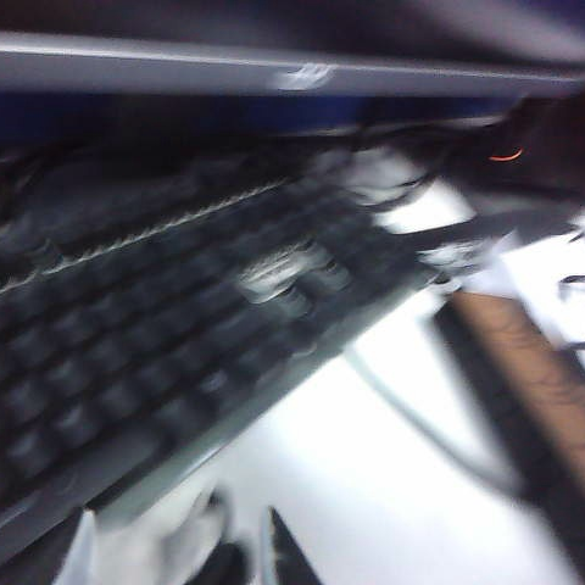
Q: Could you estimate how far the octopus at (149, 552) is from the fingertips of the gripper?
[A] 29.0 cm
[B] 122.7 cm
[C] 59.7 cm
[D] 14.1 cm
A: D
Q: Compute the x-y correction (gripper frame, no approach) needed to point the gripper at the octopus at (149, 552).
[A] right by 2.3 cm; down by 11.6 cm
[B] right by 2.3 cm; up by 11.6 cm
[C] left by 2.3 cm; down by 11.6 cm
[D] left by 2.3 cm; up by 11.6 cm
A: C
